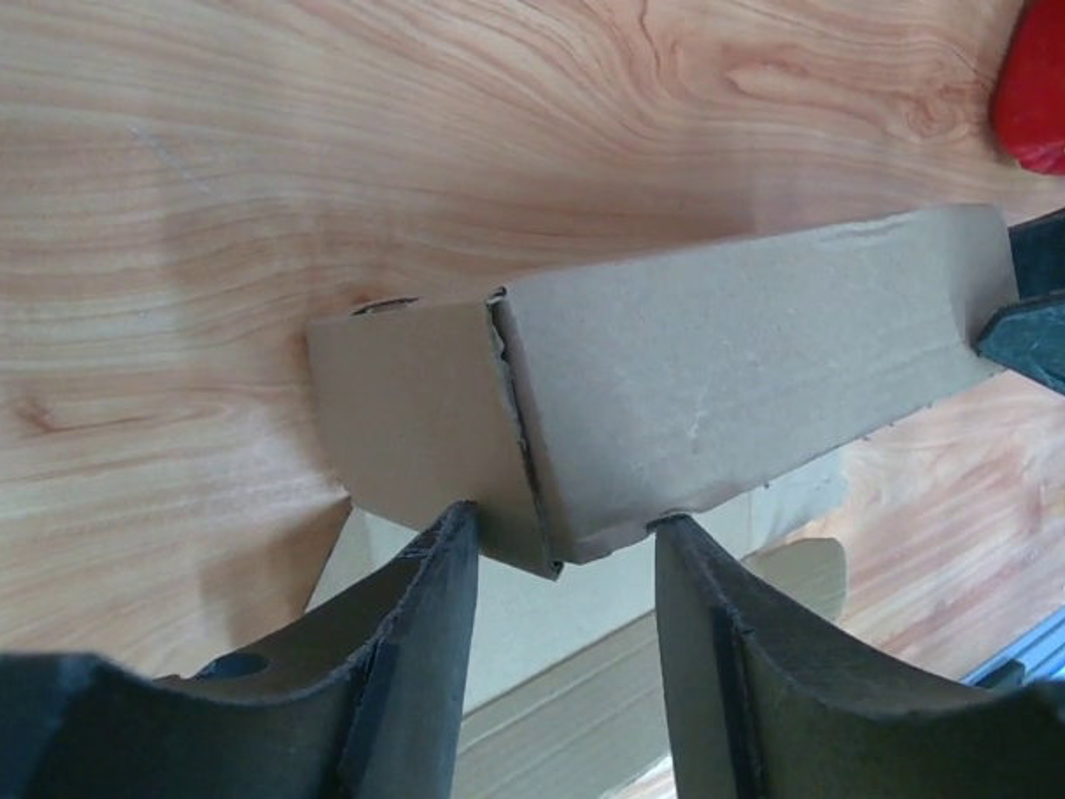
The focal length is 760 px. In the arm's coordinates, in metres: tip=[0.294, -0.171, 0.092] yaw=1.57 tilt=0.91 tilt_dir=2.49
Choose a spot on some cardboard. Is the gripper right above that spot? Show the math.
Cardboard: at (598, 398)
Spot straight below the gripper: (565, 515)
Offset right in the picture: about -0.004 m
Offset up in the picture: about 0.026 m
Picture right, in the arm's axes = (cos(yaw), sin(yaw)) = (cos(1.57), sin(1.57)) = (0.001, 1.000)
Picture up, in the arm's axes = (-sin(yaw), cos(yaw)) = (-1.000, 0.001)
Move = offset right * picture right + offset up * picture up = -0.004 * (0.001, 1.000) + 0.026 * (-1.000, 0.001) = (-0.026, -0.004) m
Goal = tip + move = (0.294, -0.171) + (-0.026, -0.004) = (0.268, -0.175) m
Distance to move = sqrt((-0.026)^2 + (-0.004)^2) = 0.026 m
Lined up (within 0.02 m)? 0.026 >= 0.02, so no
